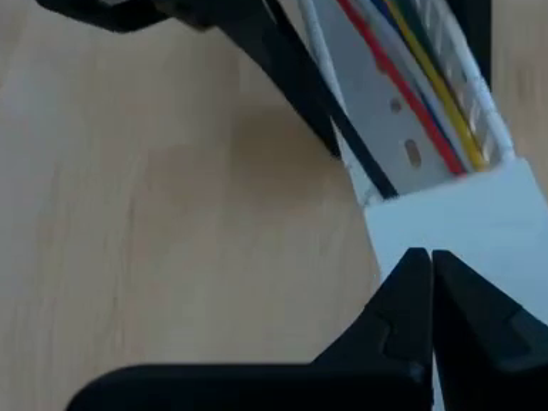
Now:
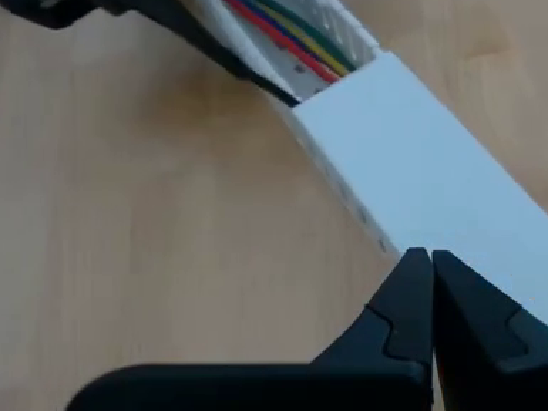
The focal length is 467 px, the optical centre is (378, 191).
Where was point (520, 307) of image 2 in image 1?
on the gripper
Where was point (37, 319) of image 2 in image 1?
[14, 295]
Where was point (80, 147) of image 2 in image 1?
[92, 105]
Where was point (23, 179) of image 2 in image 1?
[28, 133]
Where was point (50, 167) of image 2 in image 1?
[58, 123]
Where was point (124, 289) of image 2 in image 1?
[110, 278]
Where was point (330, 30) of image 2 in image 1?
moved
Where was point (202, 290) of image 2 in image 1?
[194, 295]
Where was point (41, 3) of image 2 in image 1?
moved
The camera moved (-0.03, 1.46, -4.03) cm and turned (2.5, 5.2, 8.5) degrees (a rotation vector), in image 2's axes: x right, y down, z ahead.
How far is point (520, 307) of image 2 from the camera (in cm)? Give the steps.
Same point in image 1: it moves with the camera, so can't triangulate
Estimated depth ≈ 7.4 cm
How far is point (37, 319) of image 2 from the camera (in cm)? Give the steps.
Same point in image 1: (14, 295)
Lens distortion: too large to triangulate
Estimated depth ≈ 21.5 cm
